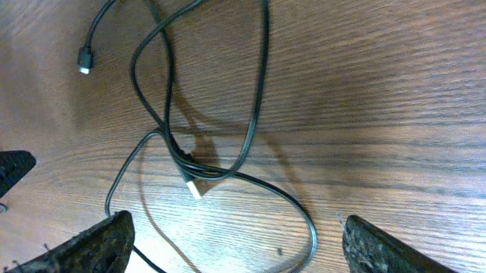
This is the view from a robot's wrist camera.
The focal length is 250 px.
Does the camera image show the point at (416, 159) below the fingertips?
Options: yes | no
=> no
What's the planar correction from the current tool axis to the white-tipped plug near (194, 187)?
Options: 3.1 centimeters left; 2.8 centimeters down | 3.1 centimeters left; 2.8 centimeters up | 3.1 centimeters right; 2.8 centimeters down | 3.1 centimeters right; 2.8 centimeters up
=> 3.1 centimeters left; 2.8 centimeters down
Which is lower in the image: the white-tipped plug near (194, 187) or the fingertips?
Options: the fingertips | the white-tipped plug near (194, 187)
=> the fingertips
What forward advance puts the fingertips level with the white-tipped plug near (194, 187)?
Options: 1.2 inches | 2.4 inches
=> 2.4 inches
